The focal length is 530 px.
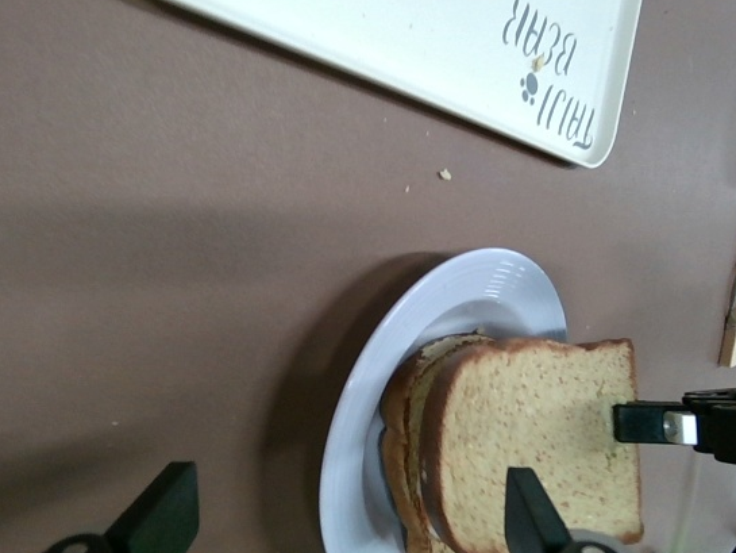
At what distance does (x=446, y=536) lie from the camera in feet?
0.869

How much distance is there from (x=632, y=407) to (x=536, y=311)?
89 mm

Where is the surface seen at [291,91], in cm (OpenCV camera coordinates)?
(-3.4, -8.1, 23.3)

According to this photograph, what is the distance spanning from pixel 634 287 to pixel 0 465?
1.682 ft

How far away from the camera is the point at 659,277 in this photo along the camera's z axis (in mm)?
547

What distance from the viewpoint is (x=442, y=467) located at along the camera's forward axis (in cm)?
25.8

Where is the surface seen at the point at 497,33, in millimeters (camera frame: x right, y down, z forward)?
(77, -144, 312)

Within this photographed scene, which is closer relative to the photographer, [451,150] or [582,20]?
[451,150]

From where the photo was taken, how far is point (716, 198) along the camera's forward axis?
62.6cm

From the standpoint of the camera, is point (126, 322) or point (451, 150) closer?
point (126, 322)

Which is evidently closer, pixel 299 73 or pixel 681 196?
pixel 299 73

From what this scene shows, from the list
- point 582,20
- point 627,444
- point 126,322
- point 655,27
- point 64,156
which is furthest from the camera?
point 655,27

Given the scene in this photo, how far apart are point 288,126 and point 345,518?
18.8 cm

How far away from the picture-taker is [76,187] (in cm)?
18.5

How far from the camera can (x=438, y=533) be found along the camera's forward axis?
0.271m

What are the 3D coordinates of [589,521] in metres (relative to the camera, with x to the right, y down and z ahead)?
(0.141, 0.156, 0.321)

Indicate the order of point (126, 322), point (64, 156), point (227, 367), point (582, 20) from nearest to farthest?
1. point (64, 156)
2. point (126, 322)
3. point (227, 367)
4. point (582, 20)

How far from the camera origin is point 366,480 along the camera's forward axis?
0.281 meters

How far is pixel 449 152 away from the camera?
0.304 metres

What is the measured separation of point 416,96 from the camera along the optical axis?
10.52 inches

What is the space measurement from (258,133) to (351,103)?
5.3cm

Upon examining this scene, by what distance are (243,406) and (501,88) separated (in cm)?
23.8

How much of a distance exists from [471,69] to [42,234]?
23.4 centimetres
